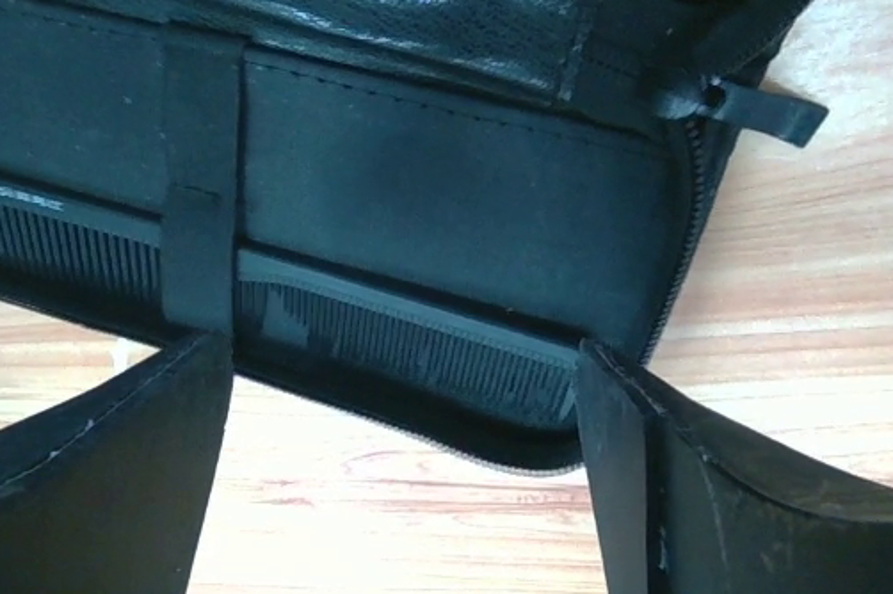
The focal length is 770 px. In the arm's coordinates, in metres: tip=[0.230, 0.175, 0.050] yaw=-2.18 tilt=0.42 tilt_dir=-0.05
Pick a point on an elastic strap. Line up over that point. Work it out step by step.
Elastic strap: at (200, 157)
Where the gripper would land: (434, 275)
Error right in the picture ≈ -0.053 m
Error up in the picture ≈ 0.025 m
Picture right, in the arm's axes = (cos(yaw), sin(yaw)) = (cos(-2.18), sin(-2.18)) = (-0.572, -0.820)
Picture up, in the arm's axes = (-sin(yaw), cos(yaw)) = (0.820, -0.572)
Move = error right * picture right + error up * picture up = -0.053 * (-0.572, -0.820) + 0.025 * (0.820, -0.572) = (0.051, 0.029) m
Target = tip + move = (0.230, 0.175) + (0.051, 0.029) = (0.281, 0.204) m
Length of the move = sqrt(0.051^2 + 0.029^2) = 0.059 m
Lined up before moving (within 0.02 m)? 0.059 >= 0.02, so no
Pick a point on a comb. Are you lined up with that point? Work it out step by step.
Comb: at (395, 344)
Where the gripper would land: (434, 275)
Error right in the picture ≈ -0.010 m
Error up in the picture ≈ -0.020 m
Picture right, in the arm's axes = (cos(yaw), sin(yaw)) = (cos(-2.18), sin(-2.18)) = (-0.572, -0.820)
Picture up, in the arm's axes = (-sin(yaw), cos(yaw)) = (0.820, -0.572)
Move = error right * picture right + error up * picture up = -0.010 * (-0.572, -0.820) + (-0.020) * (0.820, -0.572) = (-0.011, 0.020) m
Target = tip + move = (0.230, 0.175) + (-0.011, 0.020) = (0.219, 0.195) m
Length of the move = sqrt((-0.011)^2 + 0.020^2) = 0.023 m
Lined up (within 0.02 m)? 0.023 >= 0.02, so no
